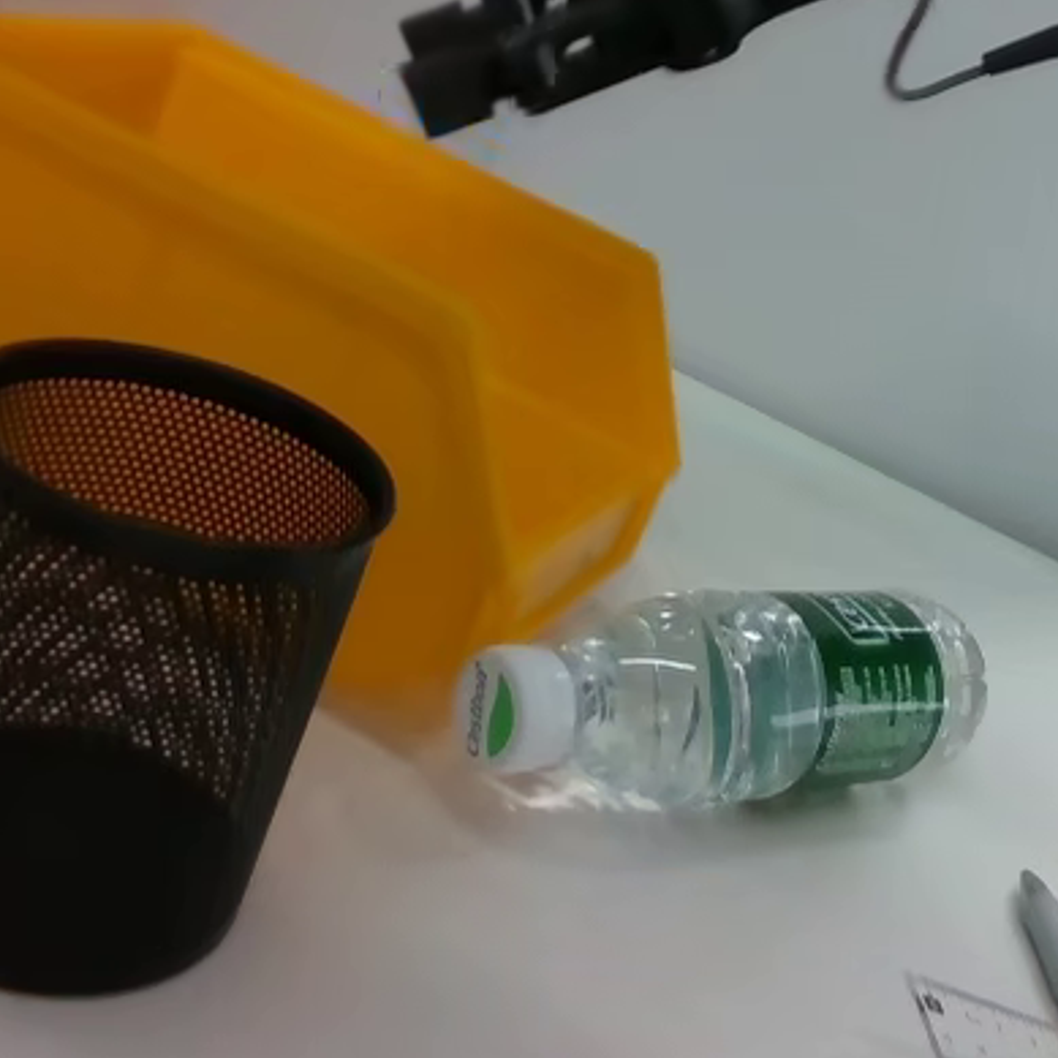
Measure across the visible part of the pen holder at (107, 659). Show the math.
Actual size ~ 12.9 cm
Opposite edges: (45, 994), (193, 361)
Size in pixels = sqrt((193 - 45)**2 + (994 - 361)**2) = 650 px
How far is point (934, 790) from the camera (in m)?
0.539
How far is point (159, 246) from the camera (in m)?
0.428
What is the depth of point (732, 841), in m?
0.464
